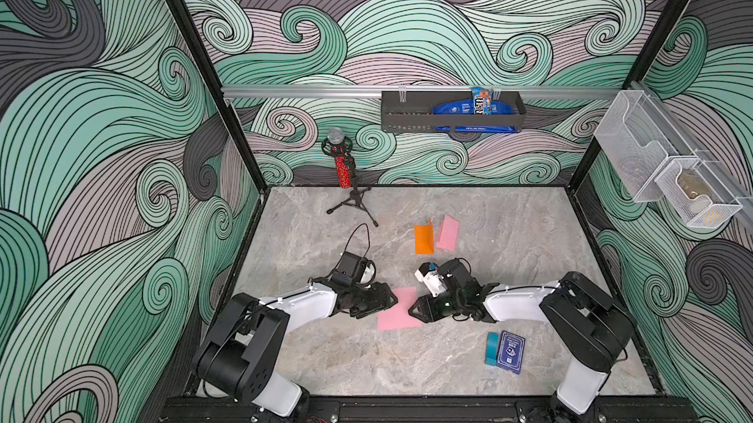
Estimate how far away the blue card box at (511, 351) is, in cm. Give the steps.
Endpoints: (508, 369), (514, 333)
Actual span ≈ 9.0 cm
Apparent span = sqrt((514 - 508)^2 + (369 - 333)^2) = 36 px
Focal length ≈ 330 px
Distance = focal length * actual span / apparent span = 330 * 9.0 / 36 = 82.5 cm
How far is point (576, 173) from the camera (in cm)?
122.4
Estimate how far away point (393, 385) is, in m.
0.80
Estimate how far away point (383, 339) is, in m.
0.87
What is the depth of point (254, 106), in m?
1.03
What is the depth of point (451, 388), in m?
0.79
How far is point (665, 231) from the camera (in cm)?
84.9
